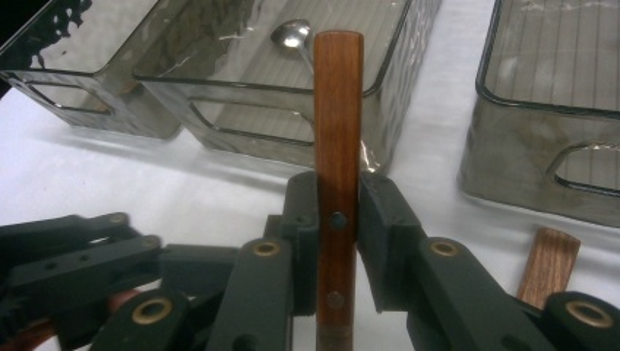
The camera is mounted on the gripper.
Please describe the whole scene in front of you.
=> My dark gripper is holding an upright wooden handle with metal rivets over a white surface. Behind it are three see-through, smoky grey bins, and a shiny metal spoon-like piece shows in the middle one. Another wooden piece is at the lower right.
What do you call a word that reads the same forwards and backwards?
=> A palindrome
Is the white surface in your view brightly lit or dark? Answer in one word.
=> Bright
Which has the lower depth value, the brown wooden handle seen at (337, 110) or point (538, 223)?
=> The brown wooden handle seen at (337, 110)
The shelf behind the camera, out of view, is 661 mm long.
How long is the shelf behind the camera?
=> The shelf is 661 mm long.
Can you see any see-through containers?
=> Yes, there are see-through containers in view.
